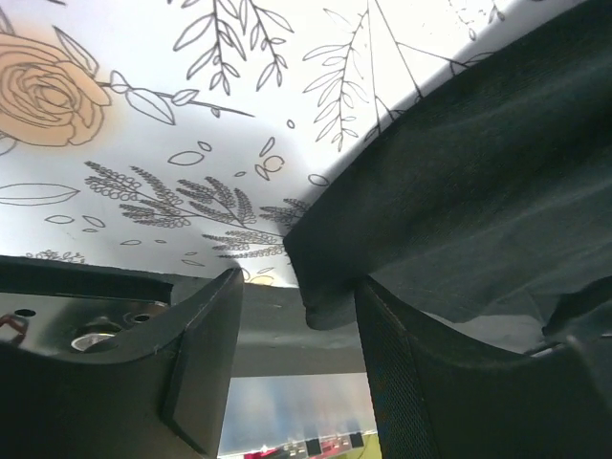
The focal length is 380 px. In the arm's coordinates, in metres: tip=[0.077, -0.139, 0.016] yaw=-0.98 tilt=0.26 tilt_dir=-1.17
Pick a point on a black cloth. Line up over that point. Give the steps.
Black cloth: pixel (474, 209)
Where the gripper would land: (295, 278)
Gap right in the picture ~ 0.058 m
Gap up in the picture ~ 0.037 m
Picture right, in the arm's axes = (cos(yaw), sin(yaw)) = (cos(-0.98), sin(-0.98)) = (0.557, -0.830)
Picture up, in the arm's axes = (-sin(yaw), cos(yaw)) = (0.830, 0.557)
Move = gap right * picture right + gap up * picture up = 0.058 * (0.557, -0.830) + 0.037 * (0.830, 0.557) = (0.063, -0.028) m
Goal = tip + move = (0.077, -0.139) + (0.063, -0.028) = (0.140, -0.167) m
Distance to move = sqrt(0.063**2 + (-0.028)**2) = 0.069 m
Already lined up (within 0.02 m)? 0.069 >= 0.02, so no
